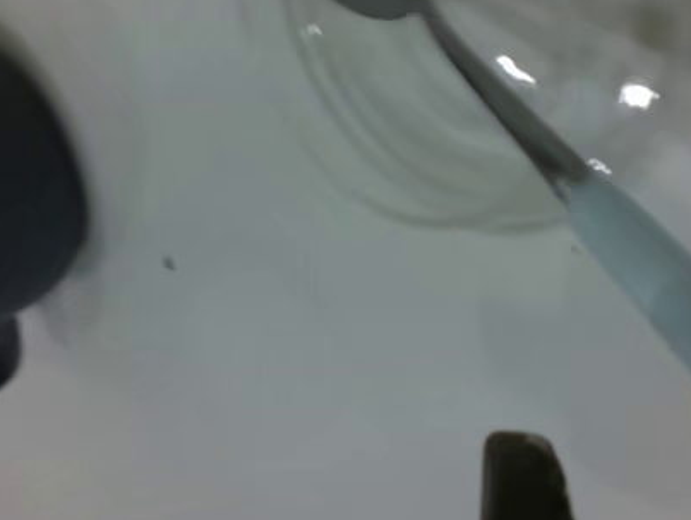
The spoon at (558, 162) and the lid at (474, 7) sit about 3.2 centimetres from each other.
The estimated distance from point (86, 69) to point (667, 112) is 17.6 centimetres.
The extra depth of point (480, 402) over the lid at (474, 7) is 4.4 centimetres.
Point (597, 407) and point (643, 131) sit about 6.2 centimetres from each other.
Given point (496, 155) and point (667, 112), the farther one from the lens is point (496, 155).
